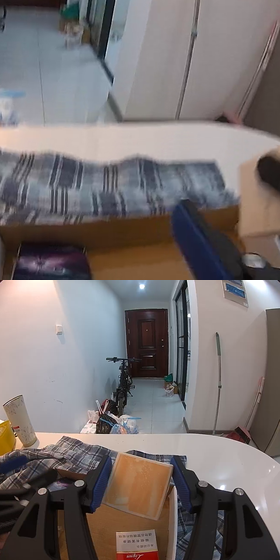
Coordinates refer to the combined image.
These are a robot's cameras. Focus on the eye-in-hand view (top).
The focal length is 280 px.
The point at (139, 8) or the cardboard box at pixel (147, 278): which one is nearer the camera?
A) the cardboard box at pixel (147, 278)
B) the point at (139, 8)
A

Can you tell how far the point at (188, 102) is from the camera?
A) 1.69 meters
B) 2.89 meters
A

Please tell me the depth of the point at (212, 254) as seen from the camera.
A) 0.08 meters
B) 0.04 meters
A

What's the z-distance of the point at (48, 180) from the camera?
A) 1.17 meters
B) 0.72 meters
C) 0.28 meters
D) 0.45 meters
C

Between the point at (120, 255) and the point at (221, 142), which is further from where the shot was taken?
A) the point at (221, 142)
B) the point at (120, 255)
A

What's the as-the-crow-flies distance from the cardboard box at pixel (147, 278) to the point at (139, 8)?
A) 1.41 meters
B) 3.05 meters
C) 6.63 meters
A

